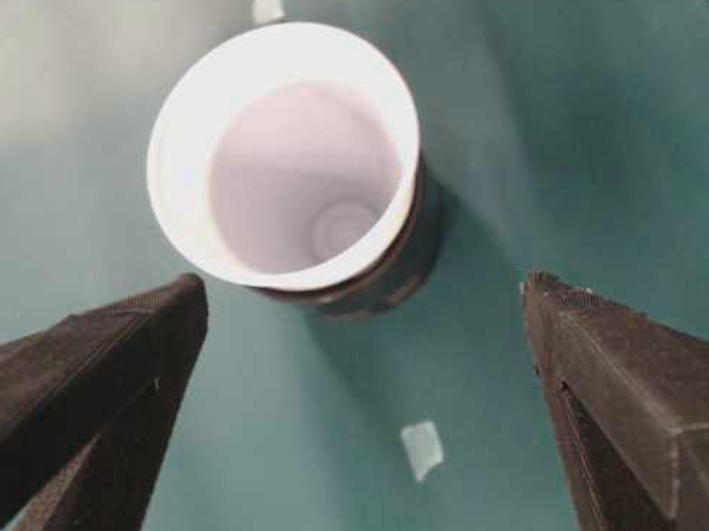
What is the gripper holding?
The gripper isn't holding anything.
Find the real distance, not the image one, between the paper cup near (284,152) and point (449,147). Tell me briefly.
~6.6 centimetres
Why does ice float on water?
Ice floats because it is less dense than liquid water.
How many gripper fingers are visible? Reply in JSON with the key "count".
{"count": 2}
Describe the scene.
A round container with a white rim and a dark outer side sits on a green surface, seen from above. Two dark, ridged gripper fingers reach in from the left and right edges. Small pale pieces that look like tape are on the surface.
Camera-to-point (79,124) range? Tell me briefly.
Close to 39.0 centimetres.
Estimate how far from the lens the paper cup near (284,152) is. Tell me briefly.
Depth: 32.5 centimetres.
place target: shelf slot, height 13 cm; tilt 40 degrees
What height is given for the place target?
13 cm
